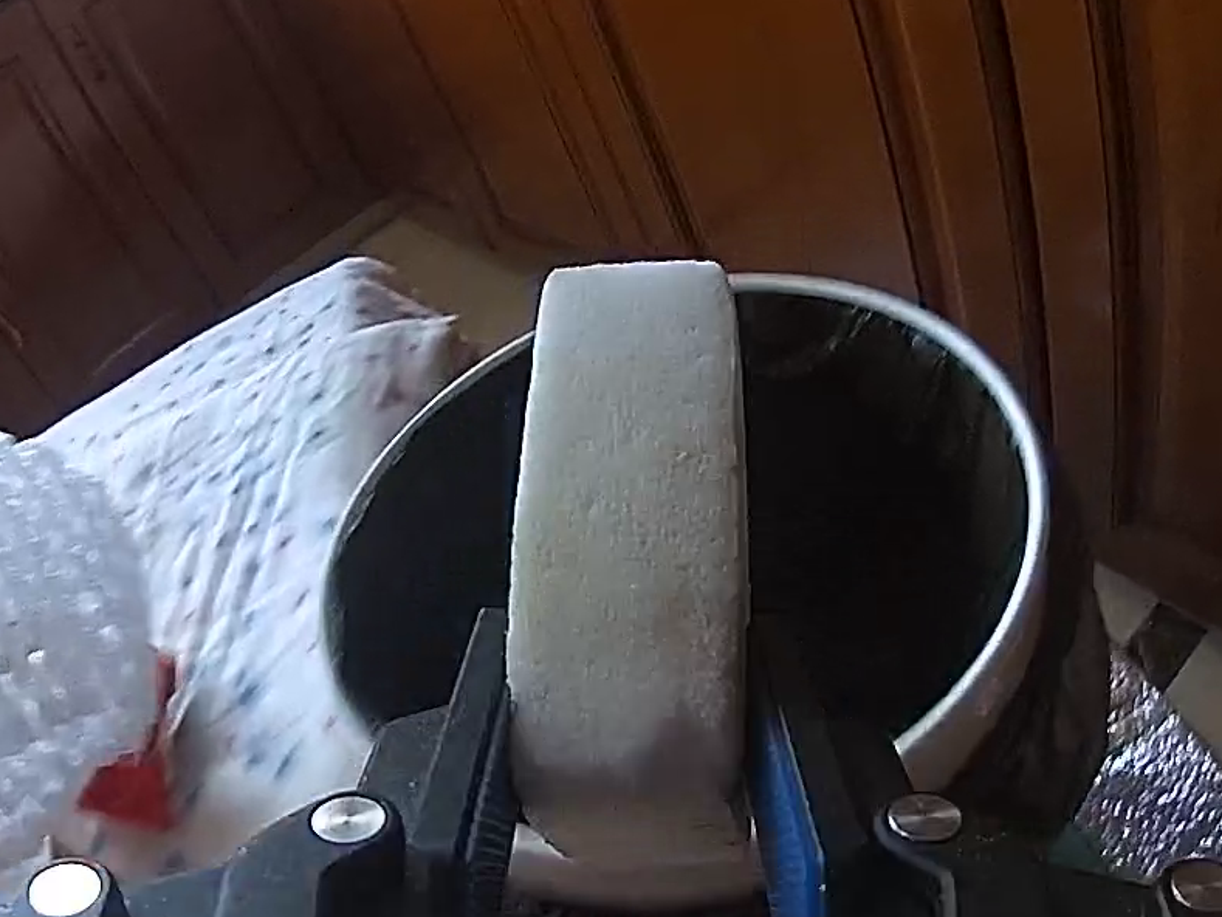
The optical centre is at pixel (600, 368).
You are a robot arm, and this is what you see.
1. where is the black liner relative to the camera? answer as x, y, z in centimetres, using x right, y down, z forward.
10.1, 1.5, 25.9
